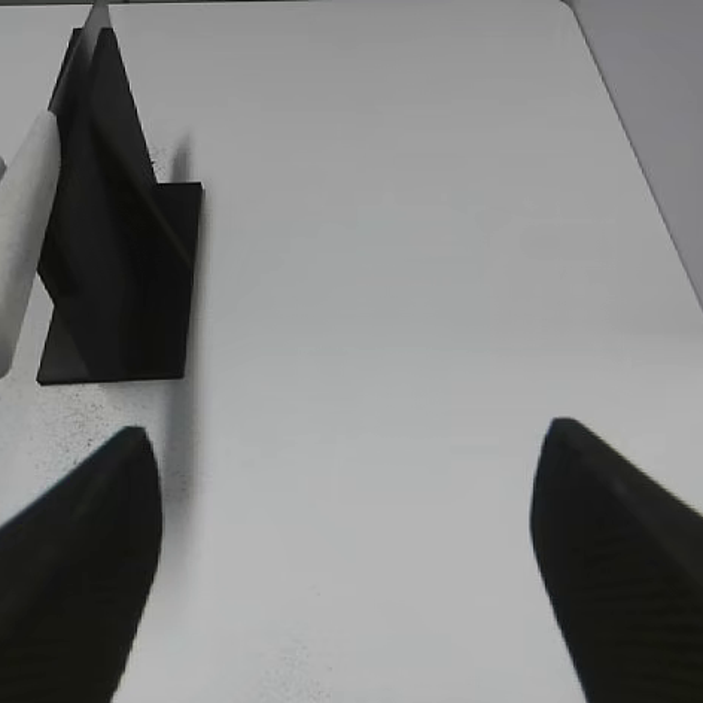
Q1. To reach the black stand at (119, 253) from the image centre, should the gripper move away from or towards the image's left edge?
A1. Towards

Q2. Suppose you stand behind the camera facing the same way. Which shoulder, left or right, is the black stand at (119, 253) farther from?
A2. Right

